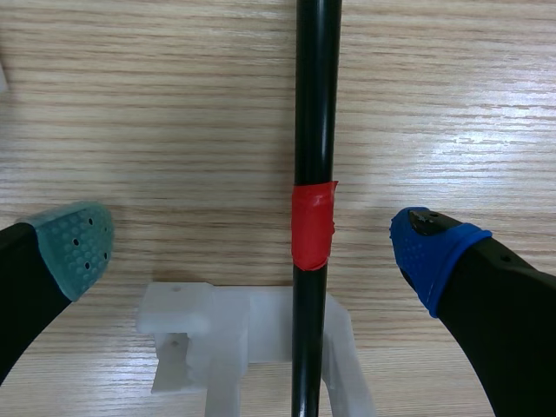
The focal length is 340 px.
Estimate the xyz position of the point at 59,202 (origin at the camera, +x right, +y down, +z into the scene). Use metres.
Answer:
(-0.082, -0.001, 0.124)

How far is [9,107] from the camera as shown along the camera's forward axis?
0.351ft

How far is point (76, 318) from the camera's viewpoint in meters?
0.151

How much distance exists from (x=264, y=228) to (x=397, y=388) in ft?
0.444

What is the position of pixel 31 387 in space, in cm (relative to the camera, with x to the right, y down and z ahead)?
(-12.8, 9.2, 17.0)

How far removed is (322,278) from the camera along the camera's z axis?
0.111m

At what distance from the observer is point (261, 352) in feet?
0.438

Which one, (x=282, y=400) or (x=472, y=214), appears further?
(x=282, y=400)

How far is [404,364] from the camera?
0.185 m

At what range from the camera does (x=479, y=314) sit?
76mm

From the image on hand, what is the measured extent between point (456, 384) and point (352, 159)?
16.2 cm

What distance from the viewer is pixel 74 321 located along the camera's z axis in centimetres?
15.1

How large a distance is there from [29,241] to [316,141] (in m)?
0.076

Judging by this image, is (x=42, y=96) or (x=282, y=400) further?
(x=282, y=400)

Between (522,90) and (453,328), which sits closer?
(453,328)

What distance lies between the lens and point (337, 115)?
0.385 ft

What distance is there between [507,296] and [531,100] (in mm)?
88
